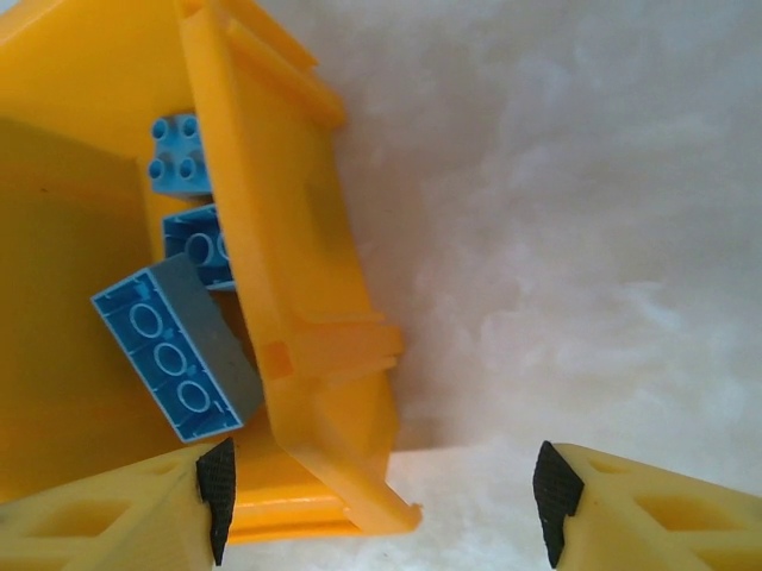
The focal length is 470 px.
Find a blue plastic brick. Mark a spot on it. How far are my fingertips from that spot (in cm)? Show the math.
Where the fingertips would meet: at (384, 467), depth ≈ 9.3 cm
Blue plastic brick: at (162, 315), depth ≈ 16.0 cm
Ahead = object depth − fingertip depth = 16.0 − 9.3 = 6.7 cm
Right of the fingertips ≈ -7.6 cm
Down from the fingertips ≈ -2.7 cm
Straight-line distance = √(ahead² + right² + down²) = √(6.7² + (-7.6)² + (-2.7)²) = 10.5 cm
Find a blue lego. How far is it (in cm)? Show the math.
Position in the image: (179, 167)
Edges: (167, 117), (182, 196)
Size in pixels = √((182 − 167)² + (196 − 117)²) = 80 px
Actual size ≈ 3.2 cm
Distance from the camera = focal length × actual size / size in pixels = 470 × 3.2 / 80 = 18.8 cm
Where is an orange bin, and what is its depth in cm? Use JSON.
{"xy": [93, 68], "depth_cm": 15.9}
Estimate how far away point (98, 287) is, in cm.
18.5
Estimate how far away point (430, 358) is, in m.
0.17
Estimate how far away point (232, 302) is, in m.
0.18
